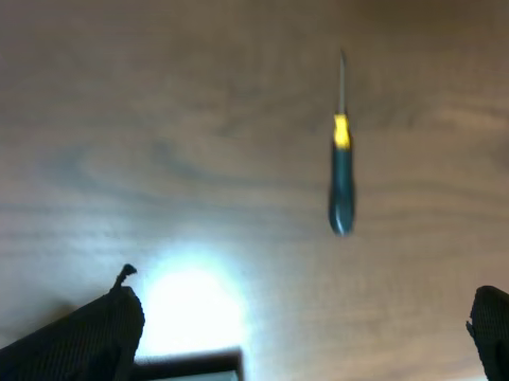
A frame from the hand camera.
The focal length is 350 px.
Can you tell me the distance from the gripper's fingers to the screwdriver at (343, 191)? Round it. Don't use digits.
Twenty centimetres.

